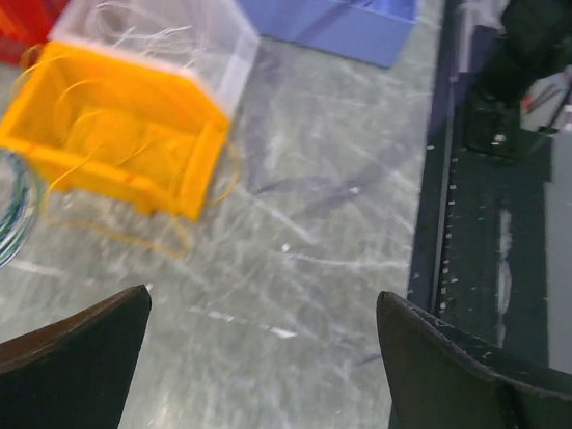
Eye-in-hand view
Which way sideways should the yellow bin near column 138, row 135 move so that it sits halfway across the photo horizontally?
right
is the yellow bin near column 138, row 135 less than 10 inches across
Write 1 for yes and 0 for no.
1
